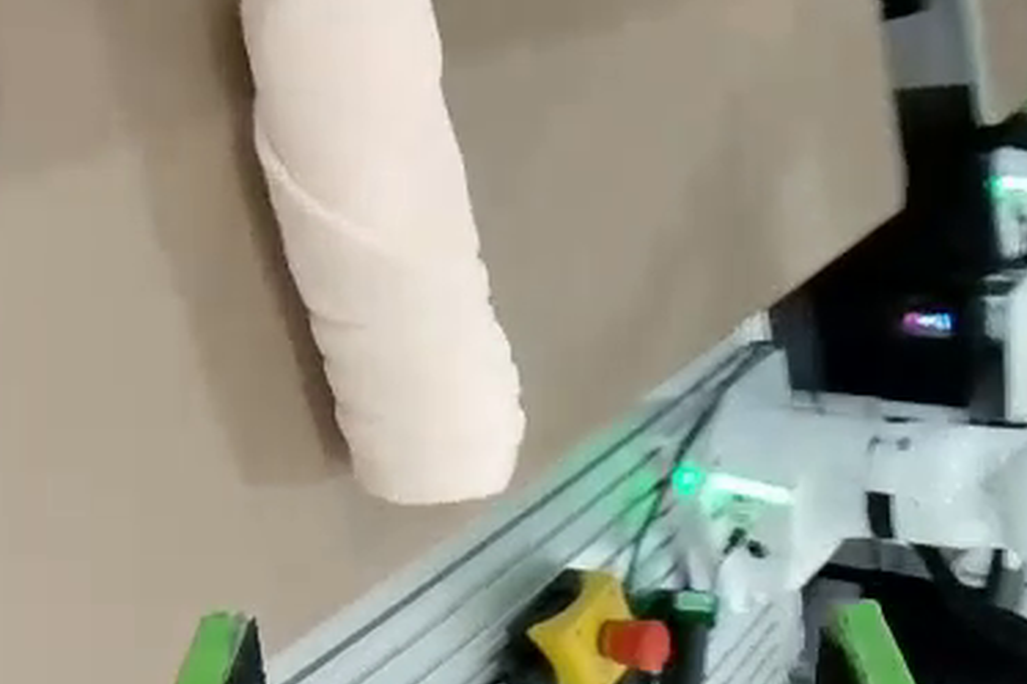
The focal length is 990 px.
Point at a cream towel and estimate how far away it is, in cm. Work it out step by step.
Pixel: (380, 245)
Edges: (283, 256), (470, 212)
Size in the image = sqrt((470 - 283)**2 + (256 - 212)**2) = 192 px
Actual size ~ 7.3 cm
Distance from the camera = focal length * actual size / size in the image = 990 * 7.3 / 192 = 37.6 cm
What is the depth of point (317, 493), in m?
0.409
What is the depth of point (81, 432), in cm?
32.8
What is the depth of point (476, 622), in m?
0.707
